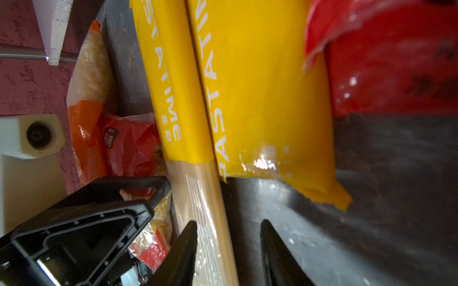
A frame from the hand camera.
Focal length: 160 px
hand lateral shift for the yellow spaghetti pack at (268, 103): 2.0cm right
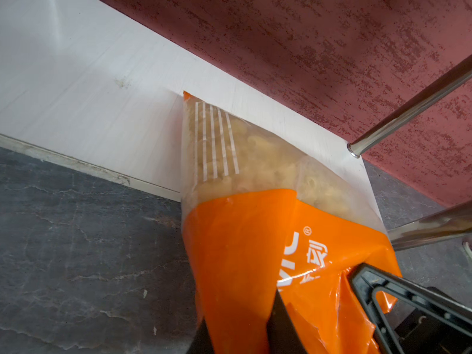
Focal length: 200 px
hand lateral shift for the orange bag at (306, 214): 4.0cm right
